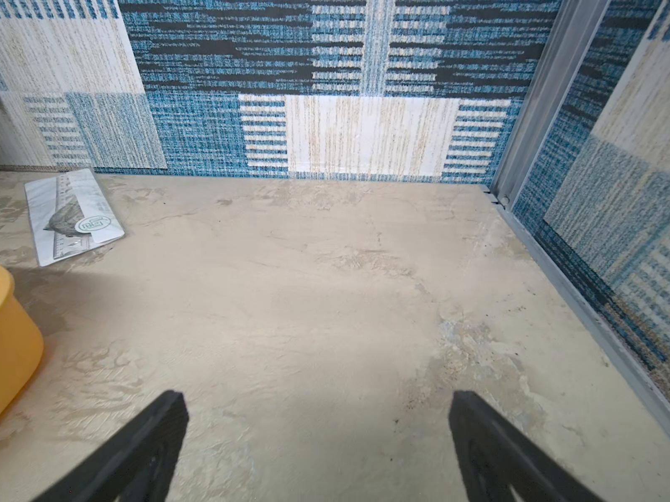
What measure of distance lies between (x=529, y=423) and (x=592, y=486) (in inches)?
1.47

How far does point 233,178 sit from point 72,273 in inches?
9.34

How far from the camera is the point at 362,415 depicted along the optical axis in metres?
0.195

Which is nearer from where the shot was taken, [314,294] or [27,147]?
[314,294]

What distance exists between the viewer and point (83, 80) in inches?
15.86

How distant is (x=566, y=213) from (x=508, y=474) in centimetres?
40.5

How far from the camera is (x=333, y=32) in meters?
0.373

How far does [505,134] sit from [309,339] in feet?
1.383

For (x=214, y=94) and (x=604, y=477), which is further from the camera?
(x=214, y=94)

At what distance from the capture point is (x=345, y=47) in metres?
0.383

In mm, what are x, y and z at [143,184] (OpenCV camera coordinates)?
(-296, -96, 420)

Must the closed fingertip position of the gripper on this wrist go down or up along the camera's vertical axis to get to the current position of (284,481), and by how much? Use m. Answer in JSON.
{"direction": "down", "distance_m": 0.077}

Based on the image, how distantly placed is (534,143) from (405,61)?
21.7 cm

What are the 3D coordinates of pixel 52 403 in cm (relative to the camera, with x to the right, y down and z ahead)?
(-19.6, 9.9, 18.5)

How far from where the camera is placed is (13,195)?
379 millimetres

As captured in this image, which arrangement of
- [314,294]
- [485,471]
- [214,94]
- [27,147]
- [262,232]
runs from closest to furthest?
[485,471] < [314,294] < [262,232] < [214,94] < [27,147]

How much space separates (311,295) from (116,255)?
0.730 feet

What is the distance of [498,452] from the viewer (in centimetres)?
7.6

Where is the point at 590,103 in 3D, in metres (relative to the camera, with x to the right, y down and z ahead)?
(0.295, -0.160, 0.343)

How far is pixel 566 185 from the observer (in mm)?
374

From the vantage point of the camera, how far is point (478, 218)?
0.382m

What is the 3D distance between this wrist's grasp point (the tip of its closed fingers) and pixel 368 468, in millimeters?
110

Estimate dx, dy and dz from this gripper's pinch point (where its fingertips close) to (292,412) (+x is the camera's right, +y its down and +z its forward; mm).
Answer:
(-25, 54, 98)

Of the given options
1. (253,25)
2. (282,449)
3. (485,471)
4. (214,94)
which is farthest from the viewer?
(214,94)

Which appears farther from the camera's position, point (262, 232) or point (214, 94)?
point (214, 94)

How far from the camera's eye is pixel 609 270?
12.57 inches

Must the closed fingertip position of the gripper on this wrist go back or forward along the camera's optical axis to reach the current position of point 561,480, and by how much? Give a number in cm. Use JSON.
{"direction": "back", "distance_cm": 3.2}
